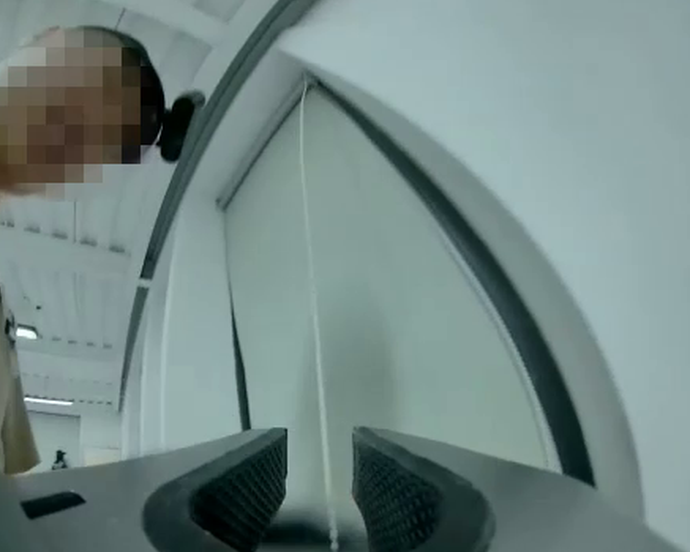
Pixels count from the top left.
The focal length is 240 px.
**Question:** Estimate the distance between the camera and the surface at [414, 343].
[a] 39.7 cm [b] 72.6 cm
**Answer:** a

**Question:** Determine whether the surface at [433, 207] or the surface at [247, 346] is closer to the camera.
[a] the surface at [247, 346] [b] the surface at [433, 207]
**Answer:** b

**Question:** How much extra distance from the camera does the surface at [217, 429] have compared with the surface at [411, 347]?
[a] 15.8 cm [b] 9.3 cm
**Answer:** a

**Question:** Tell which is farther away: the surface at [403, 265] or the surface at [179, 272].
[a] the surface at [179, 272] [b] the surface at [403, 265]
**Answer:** a

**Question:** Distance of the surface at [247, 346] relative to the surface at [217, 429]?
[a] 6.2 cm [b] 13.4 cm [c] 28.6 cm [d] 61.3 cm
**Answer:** c

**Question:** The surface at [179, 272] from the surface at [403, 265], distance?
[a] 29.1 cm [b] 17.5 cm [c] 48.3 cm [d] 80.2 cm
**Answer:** d

